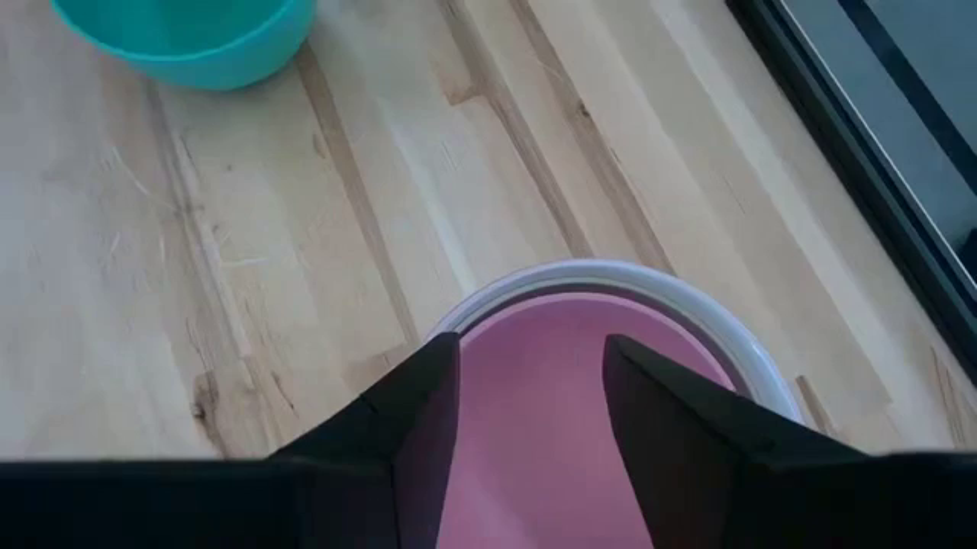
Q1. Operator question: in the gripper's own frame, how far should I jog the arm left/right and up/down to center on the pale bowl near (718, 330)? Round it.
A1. Move the gripper 10 cm right and 5 cm down.

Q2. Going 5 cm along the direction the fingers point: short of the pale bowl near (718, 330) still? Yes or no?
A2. Yes

